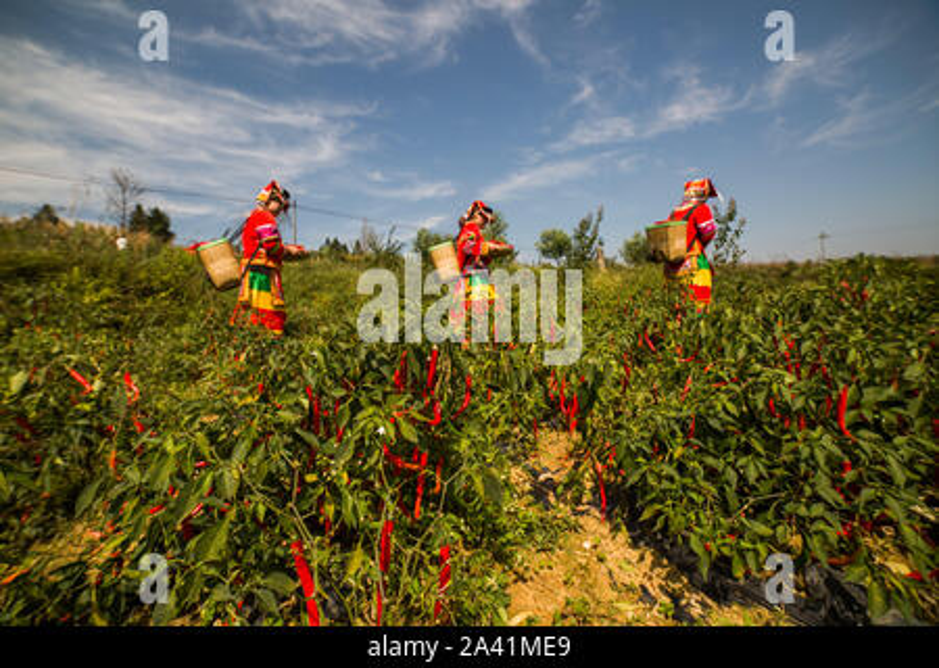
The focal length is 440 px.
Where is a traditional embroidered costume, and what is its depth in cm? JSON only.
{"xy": [263, 264], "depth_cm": 370.4}
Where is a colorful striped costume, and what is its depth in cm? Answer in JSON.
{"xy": [474, 270], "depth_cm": 381.4}
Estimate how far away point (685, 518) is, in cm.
166.3
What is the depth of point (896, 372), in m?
1.813
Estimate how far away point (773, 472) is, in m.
1.736
